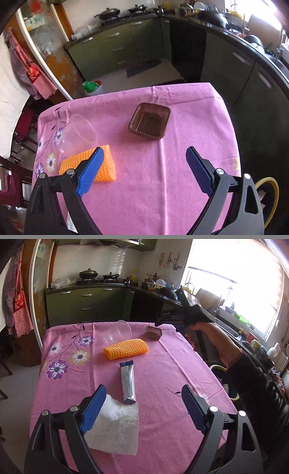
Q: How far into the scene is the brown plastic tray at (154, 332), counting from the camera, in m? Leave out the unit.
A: 0.463
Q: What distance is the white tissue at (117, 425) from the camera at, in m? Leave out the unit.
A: 0.149
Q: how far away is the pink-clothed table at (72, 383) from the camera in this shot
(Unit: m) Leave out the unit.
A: 0.229
